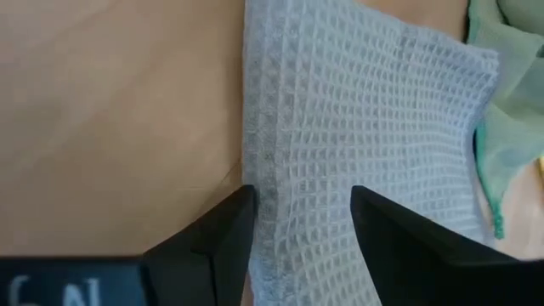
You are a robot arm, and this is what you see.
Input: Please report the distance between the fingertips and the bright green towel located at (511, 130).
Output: Close to 23.0 cm.
